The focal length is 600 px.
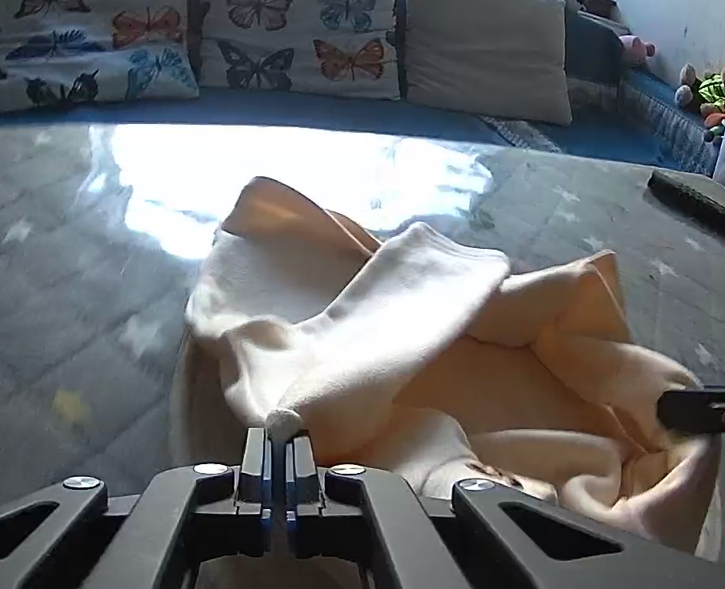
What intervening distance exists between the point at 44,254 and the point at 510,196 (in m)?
0.403

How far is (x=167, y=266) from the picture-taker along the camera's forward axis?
360 millimetres

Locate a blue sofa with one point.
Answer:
(191, 113)

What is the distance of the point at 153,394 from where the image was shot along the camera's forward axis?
0.276 metres

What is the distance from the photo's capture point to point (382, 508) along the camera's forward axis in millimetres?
90

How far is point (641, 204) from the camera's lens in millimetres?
616

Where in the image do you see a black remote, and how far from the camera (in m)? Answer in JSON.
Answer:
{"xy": [706, 210], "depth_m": 0.626}

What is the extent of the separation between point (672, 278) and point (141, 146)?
19.40 inches

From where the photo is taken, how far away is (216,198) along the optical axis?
440mm

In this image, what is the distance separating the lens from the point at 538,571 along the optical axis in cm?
6.8

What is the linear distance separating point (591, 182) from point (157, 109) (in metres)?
1.148

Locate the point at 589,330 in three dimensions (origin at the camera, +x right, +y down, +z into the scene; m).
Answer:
(0.119, 0.019, 0.295)

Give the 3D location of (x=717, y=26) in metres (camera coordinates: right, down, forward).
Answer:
(1.360, -0.975, 1.763)

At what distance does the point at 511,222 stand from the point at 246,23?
1.376 metres

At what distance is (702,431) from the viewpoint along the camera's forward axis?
0.225 meters

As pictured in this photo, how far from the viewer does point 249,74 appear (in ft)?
5.312

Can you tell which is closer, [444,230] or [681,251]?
[444,230]

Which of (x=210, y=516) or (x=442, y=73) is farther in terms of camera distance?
(x=442, y=73)
